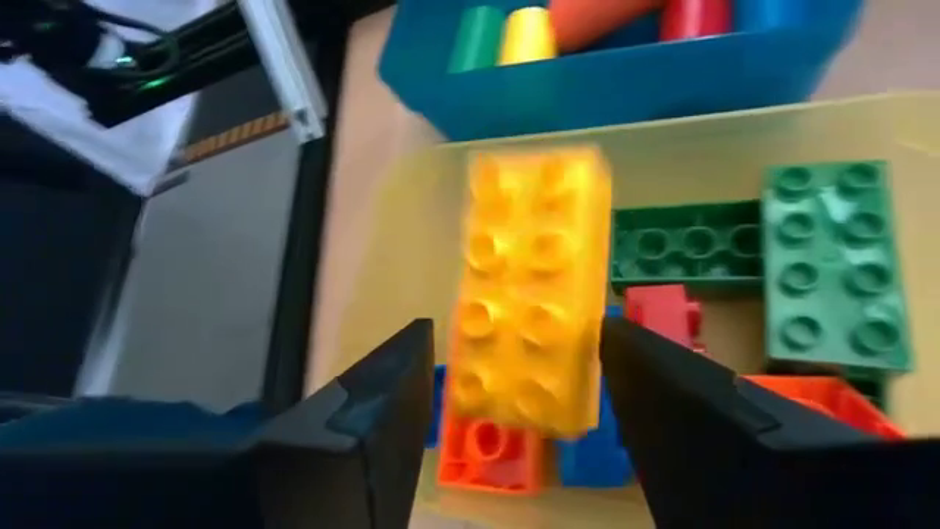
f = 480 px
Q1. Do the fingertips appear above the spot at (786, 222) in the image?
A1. no

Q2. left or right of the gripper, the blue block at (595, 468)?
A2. right

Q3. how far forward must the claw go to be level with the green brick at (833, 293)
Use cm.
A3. 2.6 centimetres

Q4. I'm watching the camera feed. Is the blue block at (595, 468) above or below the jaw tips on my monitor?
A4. below

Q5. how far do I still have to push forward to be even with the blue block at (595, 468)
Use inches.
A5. 0.7 inches

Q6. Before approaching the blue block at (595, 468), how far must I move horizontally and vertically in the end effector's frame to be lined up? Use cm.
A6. right: 2.7 centimetres and down: 5.4 centimetres

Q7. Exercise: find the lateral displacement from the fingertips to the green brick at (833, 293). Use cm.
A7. right: 9.1 centimetres

